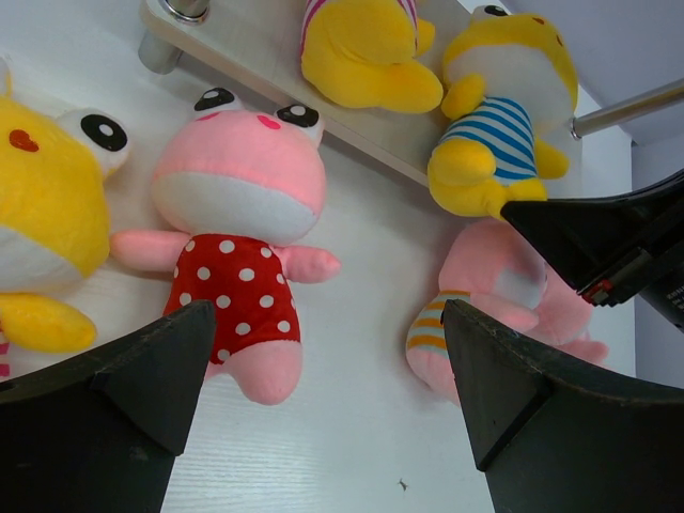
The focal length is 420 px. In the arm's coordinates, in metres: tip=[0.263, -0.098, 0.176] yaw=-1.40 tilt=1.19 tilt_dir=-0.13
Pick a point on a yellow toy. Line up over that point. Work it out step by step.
Yellow toy: pixel (44, 214)
Spot straight below the gripper: (224, 322)
Error right in the image ≈ -0.087 m
Error up in the image ≈ 0.042 m
Image right, in the arm's axes = (cos(yaw), sin(yaw)) = (cos(-1.40), sin(-1.40)) = (0.170, -0.985)
Image up, in the arm's axes = (-sin(yaw), cos(yaw)) = (0.985, 0.170)
Move = error right * image right + error up * image up = -0.087 * (0.170, -0.985) + 0.042 * (0.985, 0.170) = (0.027, 0.093) m
Goal = tip + move = (0.263, -0.098) + (0.027, 0.093) = (0.290, -0.005) m
Length of the move = sqrt(0.027^2 + 0.093^2) = 0.097 m
Lined up before the move (within 0.02 m)? 0.097 >= 0.02, so no
